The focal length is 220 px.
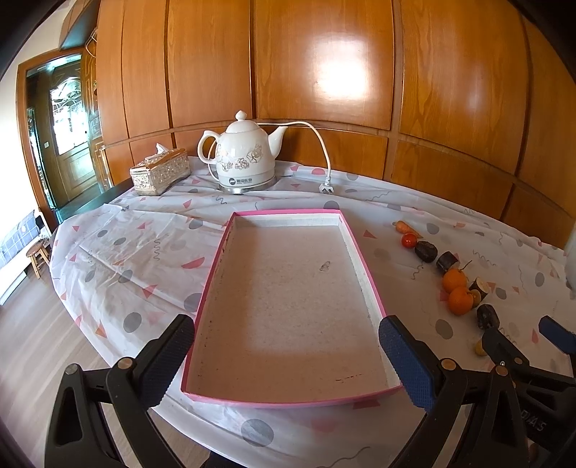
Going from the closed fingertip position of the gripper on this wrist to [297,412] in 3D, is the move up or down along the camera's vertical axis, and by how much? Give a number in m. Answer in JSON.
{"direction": "down", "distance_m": 0.108}

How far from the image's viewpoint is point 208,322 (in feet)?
0.745

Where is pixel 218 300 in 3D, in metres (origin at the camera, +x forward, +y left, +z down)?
(0.256, 0.083, 0.061)

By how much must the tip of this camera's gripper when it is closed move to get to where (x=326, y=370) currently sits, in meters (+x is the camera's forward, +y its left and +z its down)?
(0.057, -0.039, 0.080)

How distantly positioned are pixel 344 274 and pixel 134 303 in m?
0.295

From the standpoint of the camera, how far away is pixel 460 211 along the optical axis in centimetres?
44.9

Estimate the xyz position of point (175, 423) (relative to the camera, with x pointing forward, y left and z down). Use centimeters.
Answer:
(15.2, 11.3, 17.5)

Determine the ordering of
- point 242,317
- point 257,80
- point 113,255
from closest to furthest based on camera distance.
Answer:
point 242,317 → point 113,255 → point 257,80

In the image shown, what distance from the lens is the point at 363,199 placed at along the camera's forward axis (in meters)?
0.480

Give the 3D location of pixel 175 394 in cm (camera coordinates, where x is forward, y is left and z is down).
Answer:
(17.3, 11.5, 14.9)

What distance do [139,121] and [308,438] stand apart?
116.7cm

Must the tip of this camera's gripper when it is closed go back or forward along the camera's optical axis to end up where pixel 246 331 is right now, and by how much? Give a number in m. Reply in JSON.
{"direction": "forward", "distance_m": 0.094}

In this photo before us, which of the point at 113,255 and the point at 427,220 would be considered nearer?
the point at 113,255

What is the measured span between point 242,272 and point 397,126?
49.1 centimetres

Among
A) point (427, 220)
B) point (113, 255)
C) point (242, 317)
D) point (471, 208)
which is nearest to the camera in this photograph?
point (242, 317)

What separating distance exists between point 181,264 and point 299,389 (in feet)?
0.813

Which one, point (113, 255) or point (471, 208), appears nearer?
point (113, 255)

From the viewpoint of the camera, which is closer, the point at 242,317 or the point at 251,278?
the point at 242,317

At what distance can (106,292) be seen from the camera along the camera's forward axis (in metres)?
0.260

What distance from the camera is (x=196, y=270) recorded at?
0.996ft

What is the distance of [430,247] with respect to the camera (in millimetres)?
316

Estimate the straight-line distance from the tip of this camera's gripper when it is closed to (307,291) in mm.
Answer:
140

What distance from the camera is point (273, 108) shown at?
52.2 cm

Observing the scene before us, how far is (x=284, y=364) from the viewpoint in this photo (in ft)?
0.635

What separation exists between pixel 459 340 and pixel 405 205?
356mm

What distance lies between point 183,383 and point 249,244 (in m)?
0.233

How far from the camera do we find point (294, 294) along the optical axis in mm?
266
